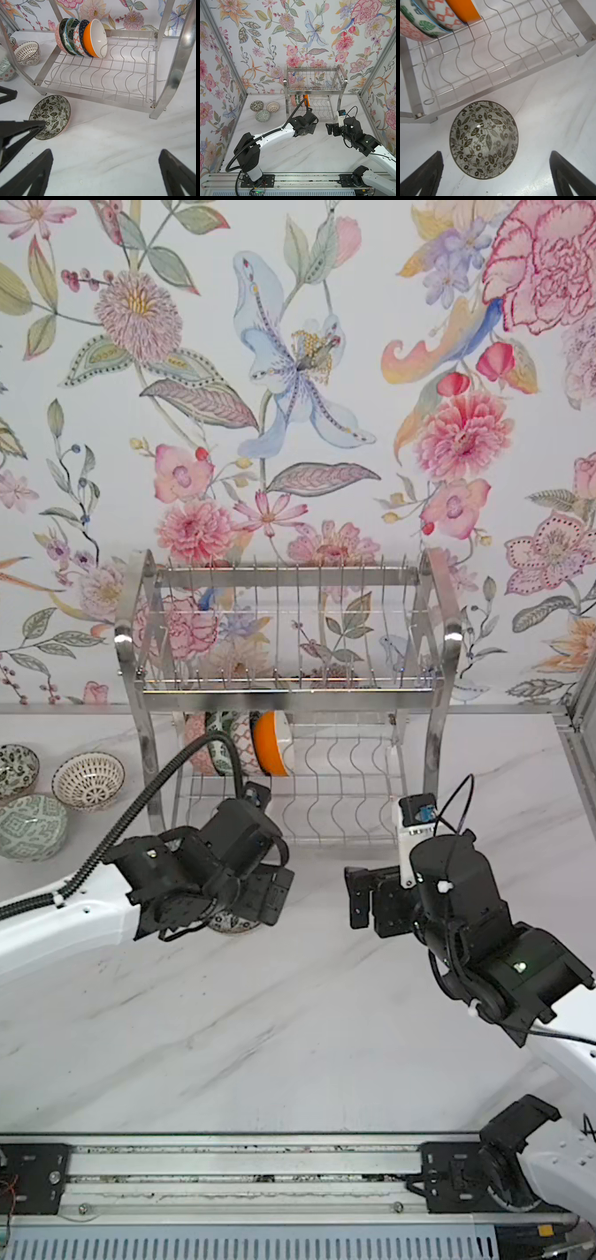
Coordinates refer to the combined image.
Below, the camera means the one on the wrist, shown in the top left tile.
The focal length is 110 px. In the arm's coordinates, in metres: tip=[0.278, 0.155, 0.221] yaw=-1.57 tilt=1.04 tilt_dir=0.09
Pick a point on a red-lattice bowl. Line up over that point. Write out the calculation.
Red-lattice bowl: pixel (77, 40)
Where the gripper would land: (115, 162)
Gap right in the image ≈ -0.098 m
Gap up in the image ≈ 0.309 m
Image right, in the arm's axes = (cos(yaw), sin(yaw)) = (cos(-1.57), sin(-1.57)) = (0.001, -1.000)
Image up, in the arm's axes = (-sin(yaw), cos(yaw)) = (1.000, 0.001)
Move = gap right × image right + gap up × image up = -0.098 × (0.001, -1.000) + 0.309 × (1.000, 0.001) = (0.309, 0.098) m
Target = tip + move = (0.278, 0.155) + (0.309, 0.098) = (0.587, 0.253) m
Distance to move = √(0.309² + 0.098²) = 0.324 m
Lined up before the move (within 0.02 m)? 0.324 ≥ 0.02, so no
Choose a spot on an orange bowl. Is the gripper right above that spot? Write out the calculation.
Orange bowl: pixel (98, 39)
Where the gripper would land: (115, 162)
Gap right in the image ≈ -0.040 m
Gap up in the image ≈ 0.364 m
Image right, in the arm's axes = (cos(yaw), sin(yaw)) = (cos(-1.57), sin(-1.57)) = (0.001, -1.000)
Image up, in the arm's axes = (-sin(yaw), cos(yaw)) = (1.000, 0.001)
Move = gap right × image right + gap up × image up = -0.040 × (0.001, -1.000) + 0.364 × (1.000, 0.001) = (0.364, 0.040) m
Target = tip + move = (0.278, 0.155) + (0.364, 0.040) = (0.642, 0.195) m
Distance to move = √(0.364² + 0.040²) = 0.366 m
Lined up (within 0.02 m)? 0.366 ≥ 0.02, so no
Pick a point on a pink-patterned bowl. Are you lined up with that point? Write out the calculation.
Pink-patterned bowl: pixel (59, 40)
Where the gripper would land: (115, 162)
Gap right in the image ≈ -0.165 m
Gap up in the image ≈ 0.325 m
Image right, in the arm's axes = (cos(yaw), sin(yaw)) = (cos(-1.57), sin(-1.57)) = (0.001, -1.000)
Image up, in the arm's axes = (-sin(yaw), cos(yaw)) = (1.000, 0.001)
Move = gap right × image right + gap up × image up = -0.165 × (0.001, -1.000) + 0.325 × (1.000, 0.001) = (0.325, 0.165) m
Target = tip + move = (0.278, 0.155) + (0.325, 0.165) = (0.603, 0.320) m
Distance to move = √(0.325² + 0.165²) = 0.364 m
Lined up (within 0.02 m)? 0.364 ≥ 0.02, so no
